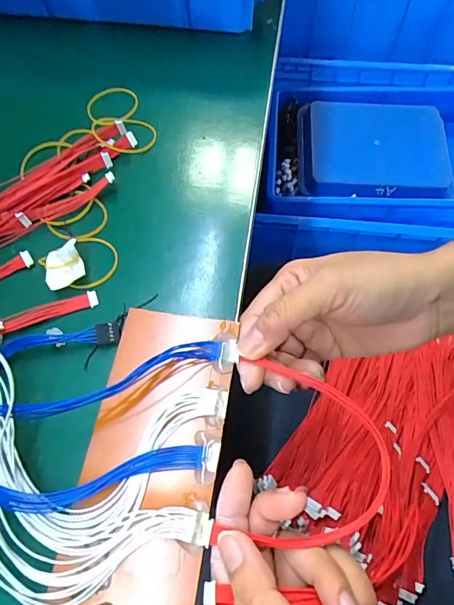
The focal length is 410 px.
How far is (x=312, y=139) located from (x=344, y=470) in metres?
0.600

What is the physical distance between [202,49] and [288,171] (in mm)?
380

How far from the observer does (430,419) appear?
33.6 cm

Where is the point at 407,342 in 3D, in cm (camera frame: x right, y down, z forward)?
(11.2, 2.5, 25.8)

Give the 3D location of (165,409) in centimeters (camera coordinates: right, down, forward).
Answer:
(-3.5, 6.0, 23.4)

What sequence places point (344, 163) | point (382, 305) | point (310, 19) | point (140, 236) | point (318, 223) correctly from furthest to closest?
point (310, 19) → point (344, 163) → point (318, 223) → point (140, 236) → point (382, 305)

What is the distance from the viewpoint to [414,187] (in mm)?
714

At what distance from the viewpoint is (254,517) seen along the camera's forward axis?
215 millimetres

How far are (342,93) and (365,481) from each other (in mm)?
732

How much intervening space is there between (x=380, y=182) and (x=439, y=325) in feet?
1.725

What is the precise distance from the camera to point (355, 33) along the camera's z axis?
1.067m

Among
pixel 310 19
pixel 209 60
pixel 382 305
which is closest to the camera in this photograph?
pixel 382 305

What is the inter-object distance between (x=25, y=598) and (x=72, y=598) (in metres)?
0.023

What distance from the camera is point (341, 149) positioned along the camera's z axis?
735mm

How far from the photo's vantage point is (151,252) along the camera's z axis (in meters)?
0.301

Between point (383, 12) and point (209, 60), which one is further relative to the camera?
point (383, 12)

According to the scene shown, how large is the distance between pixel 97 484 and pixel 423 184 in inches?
27.92

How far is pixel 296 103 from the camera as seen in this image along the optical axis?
80.6 cm

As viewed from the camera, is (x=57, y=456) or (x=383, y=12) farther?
(x=383, y=12)

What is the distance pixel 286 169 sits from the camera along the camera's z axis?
74.9 cm

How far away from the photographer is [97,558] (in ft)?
0.676

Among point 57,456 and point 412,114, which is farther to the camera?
point 412,114

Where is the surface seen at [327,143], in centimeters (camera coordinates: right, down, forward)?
(18.0, -28.5, 74.0)
